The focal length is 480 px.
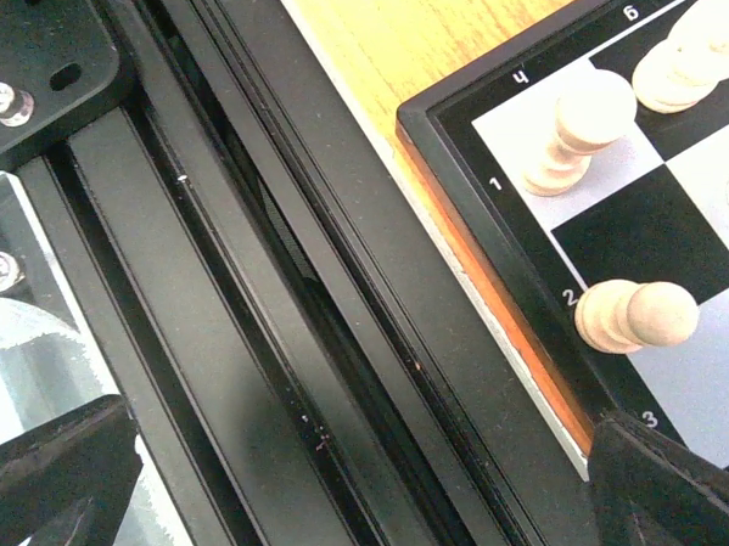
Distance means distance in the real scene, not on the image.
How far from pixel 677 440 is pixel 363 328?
86 mm

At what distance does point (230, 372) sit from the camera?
0.134 meters

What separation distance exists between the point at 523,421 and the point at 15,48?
0.192m

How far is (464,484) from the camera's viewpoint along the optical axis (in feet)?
0.468

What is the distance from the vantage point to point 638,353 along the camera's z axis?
0.353 feet

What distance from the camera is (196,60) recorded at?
0.168m

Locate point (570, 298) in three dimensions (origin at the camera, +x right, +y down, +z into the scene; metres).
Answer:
(0.047, 0.006, 0.110)

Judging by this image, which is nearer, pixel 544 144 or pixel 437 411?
pixel 544 144

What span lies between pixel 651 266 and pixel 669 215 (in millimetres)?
13

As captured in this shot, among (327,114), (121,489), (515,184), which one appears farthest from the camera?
(327,114)

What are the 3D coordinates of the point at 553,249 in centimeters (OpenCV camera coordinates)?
(4.4, -0.5, 11.2)

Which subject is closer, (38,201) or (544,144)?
(544,144)

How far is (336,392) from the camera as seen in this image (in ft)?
0.432

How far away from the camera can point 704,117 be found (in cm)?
11.2

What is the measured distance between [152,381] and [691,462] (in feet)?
0.418

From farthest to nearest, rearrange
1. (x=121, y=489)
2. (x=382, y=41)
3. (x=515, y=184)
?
(x=382, y=41), (x=515, y=184), (x=121, y=489)

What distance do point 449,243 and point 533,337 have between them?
0.033m

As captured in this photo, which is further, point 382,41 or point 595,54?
point 382,41

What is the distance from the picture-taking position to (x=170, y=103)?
0.147 metres

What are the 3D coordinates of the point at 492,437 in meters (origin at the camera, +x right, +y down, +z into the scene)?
(0.038, 0.049, 0.144)

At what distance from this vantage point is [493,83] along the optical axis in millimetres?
117

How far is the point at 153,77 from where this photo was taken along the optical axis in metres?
0.148

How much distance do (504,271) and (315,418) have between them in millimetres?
66
